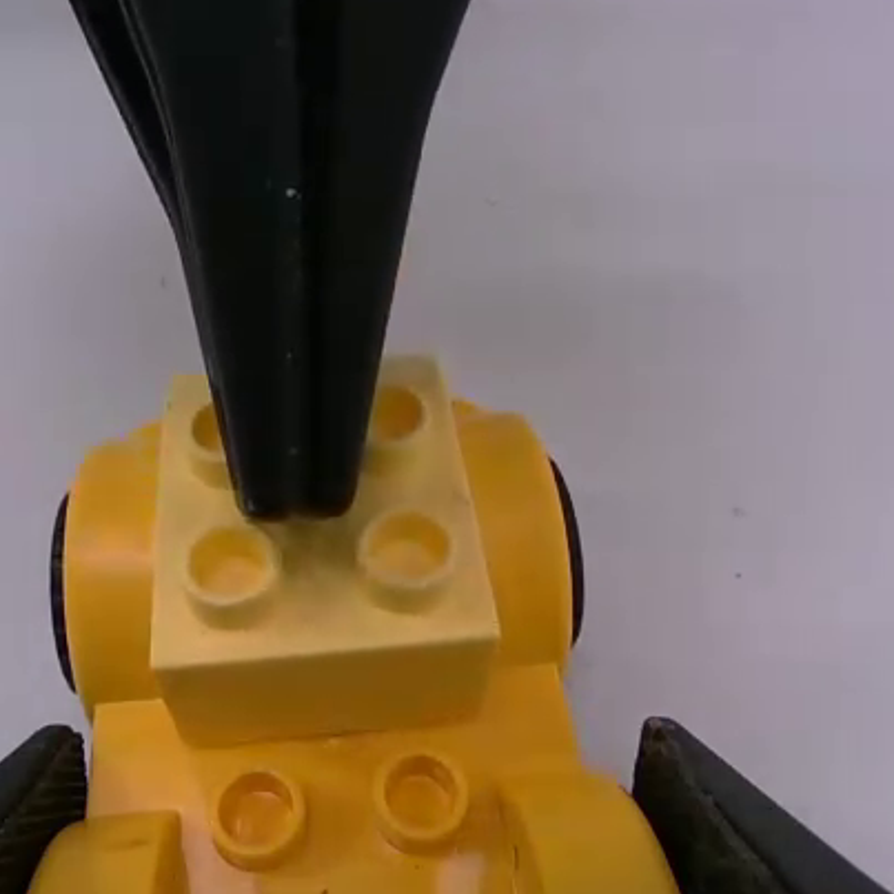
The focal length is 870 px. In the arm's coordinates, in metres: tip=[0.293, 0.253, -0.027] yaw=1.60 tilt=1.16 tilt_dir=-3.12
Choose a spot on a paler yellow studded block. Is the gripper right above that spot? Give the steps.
Paler yellow studded block: pixel (342, 624)
Spot straight below the gripper: (359, 775)
Error right in the image ~ -0.002 m
Error up in the image ~ 0.002 m
Image right, in the arm's axes = (cos(yaw), sin(yaw)) = (cos(1.60), sin(1.60)) = (-0.029, 1.000)
Image up, in the arm's axes = (-sin(yaw), cos(yaw)) = (-1.000, -0.029)
Move = error right * image right + error up * image up = -0.002 * (-0.029, 1.000) + 0.002 * (-1.000, -0.029) = (-0.002, -0.002) m
Goal = tip + move = (0.293, 0.253) + (-0.002, -0.002) = (0.291, 0.251) m
Length of the move = sqrt((-0.002)**2 + (-0.002)**2) = 0.003 m
Lined up (within 0.02 m)? 0.003 < 0.02, so yes
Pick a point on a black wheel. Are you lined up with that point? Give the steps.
Black wheel: pixel (564, 495)
Spot straight below the gripper: (359, 775)
Error right in the image ~ 0.024 m
Error up in the image ~ 0.027 m
Image right, in the arm's axes = (cos(yaw), sin(yaw)) = (cos(1.60), sin(1.60)) = (-0.029, 1.000)
Image up, in the arm's axes = (-sin(yaw), cos(yaw)) = (-1.000, -0.029)
Move = error right * image right + error up * image up = 0.024 * (-0.029, 1.000) + 0.027 * (-1.000, -0.029) = (-0.028, 0.023) m
Goal = tip + move = (0.293, 0.253) + (-0.028, 0.023) = (0.265, 0.276) m
Length of the move = sqrt((-0.028)**2 + 0.023**2) = 0.036 m
Lined up (within 0.02 m)? 0.036 >= 0.02, so no
